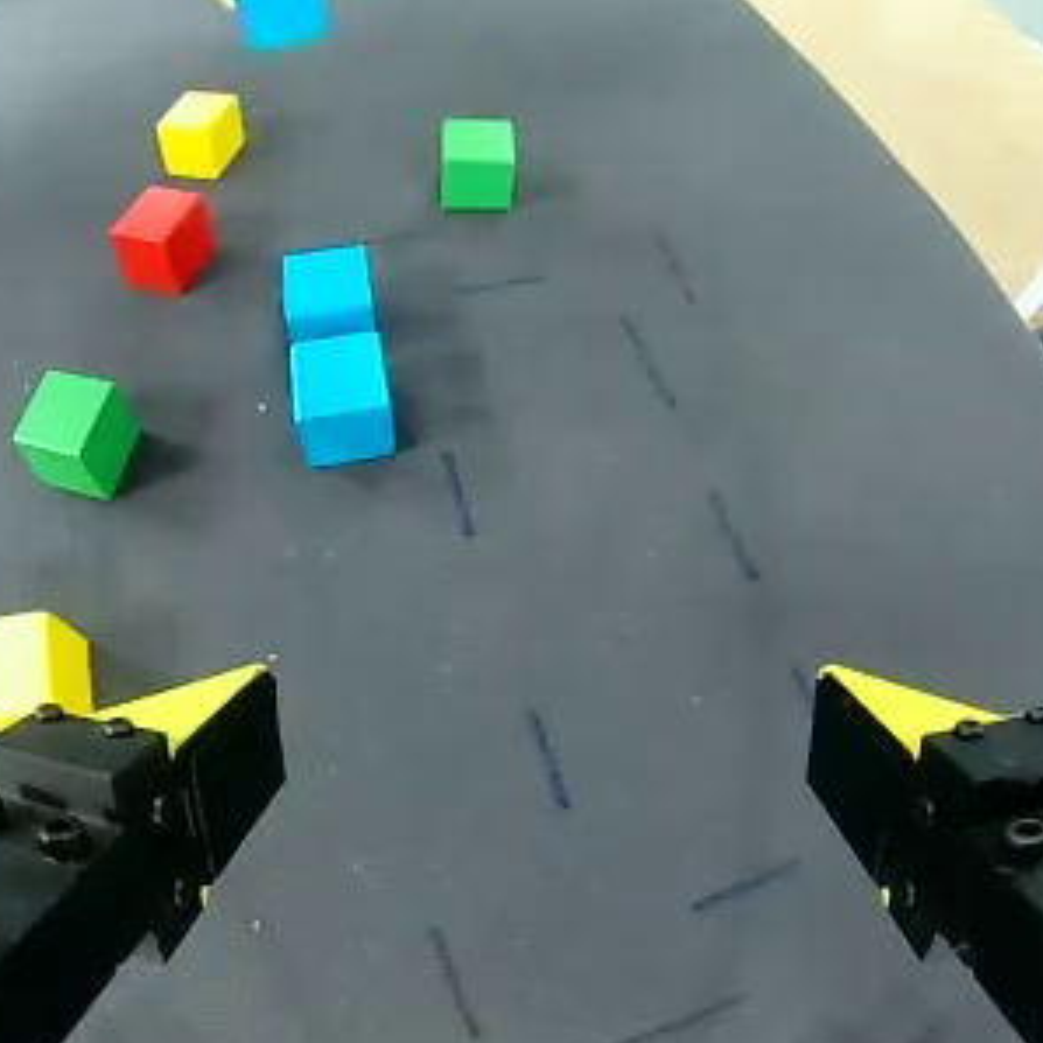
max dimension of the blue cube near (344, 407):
4 centimeters
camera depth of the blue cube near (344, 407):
22 centimeters
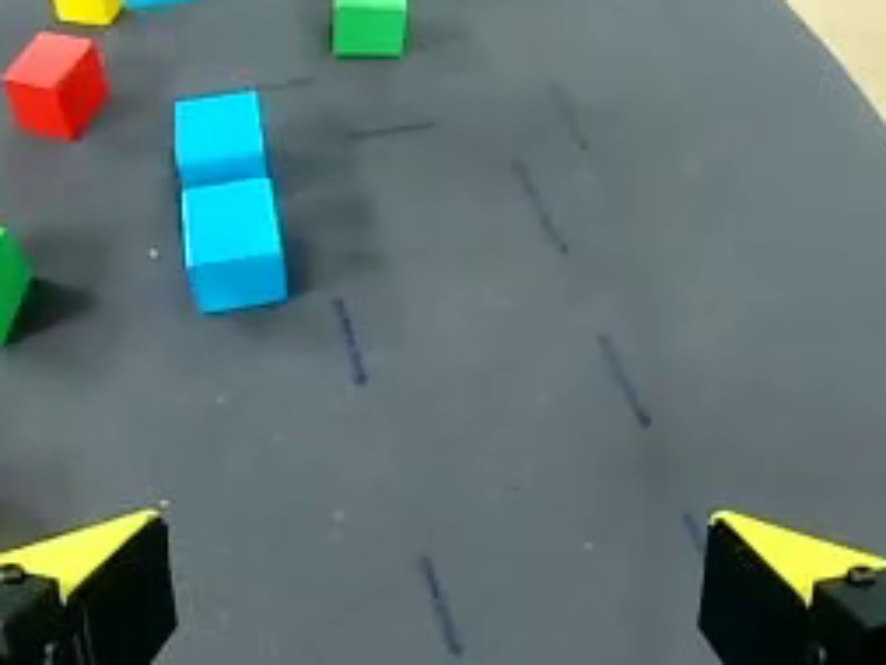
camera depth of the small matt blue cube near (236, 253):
22 centimeters
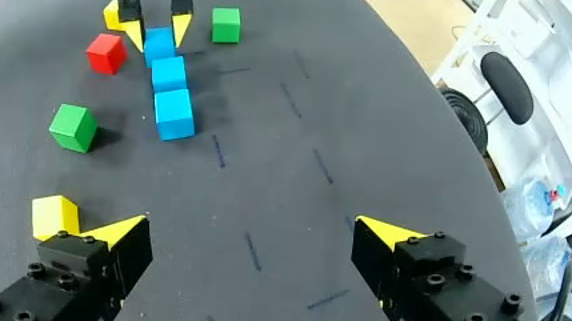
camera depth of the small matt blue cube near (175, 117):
22 centimeters
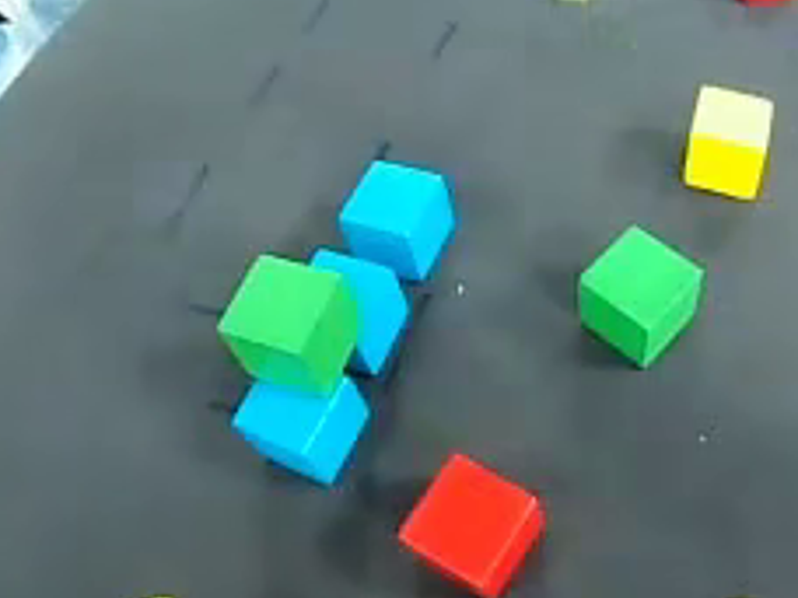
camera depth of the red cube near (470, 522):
21 centimeters
